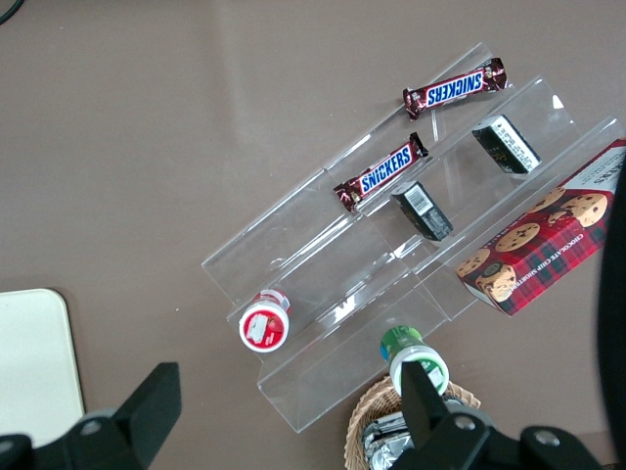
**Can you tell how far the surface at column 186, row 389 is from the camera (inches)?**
23.9 in.

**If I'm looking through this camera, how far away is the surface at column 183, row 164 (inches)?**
22.7 in.

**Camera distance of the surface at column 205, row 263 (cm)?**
58.8 cm.

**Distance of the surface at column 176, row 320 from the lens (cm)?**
59.8 cm.

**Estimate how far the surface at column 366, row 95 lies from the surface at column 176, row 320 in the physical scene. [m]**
0.446 m.

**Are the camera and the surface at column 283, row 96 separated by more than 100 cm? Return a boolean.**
False

